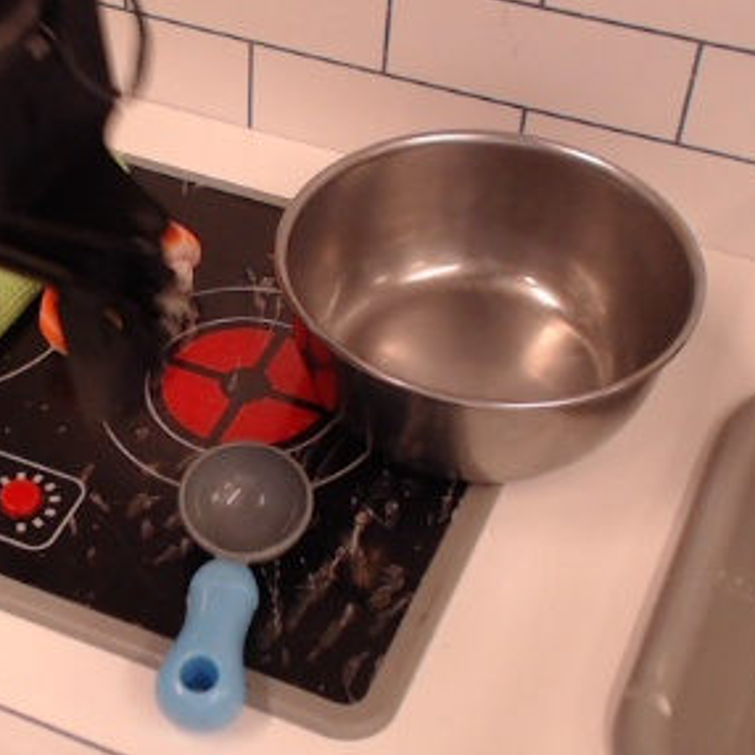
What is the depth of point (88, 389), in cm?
38.3
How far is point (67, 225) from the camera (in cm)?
35.2
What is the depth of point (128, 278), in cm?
36.1
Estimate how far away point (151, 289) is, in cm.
36.0
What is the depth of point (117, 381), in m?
0.376
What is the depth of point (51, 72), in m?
0.355
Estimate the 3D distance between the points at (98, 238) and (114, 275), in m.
0.012
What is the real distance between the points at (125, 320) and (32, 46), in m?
0.064
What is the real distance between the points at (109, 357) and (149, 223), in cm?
3.6
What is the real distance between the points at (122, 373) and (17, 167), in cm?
5.4
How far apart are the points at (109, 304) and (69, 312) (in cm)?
1.1
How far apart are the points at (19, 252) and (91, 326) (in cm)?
2.9
